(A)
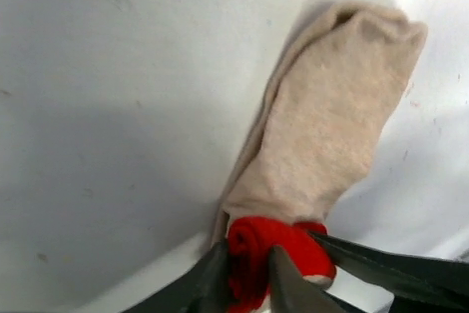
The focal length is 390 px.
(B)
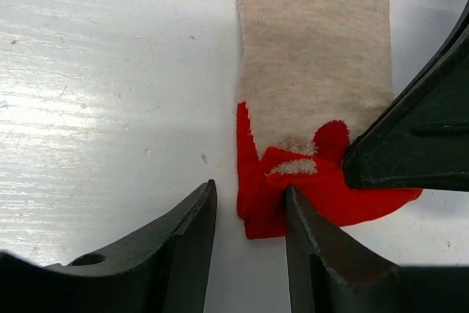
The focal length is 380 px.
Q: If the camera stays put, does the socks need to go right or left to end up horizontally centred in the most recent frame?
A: left
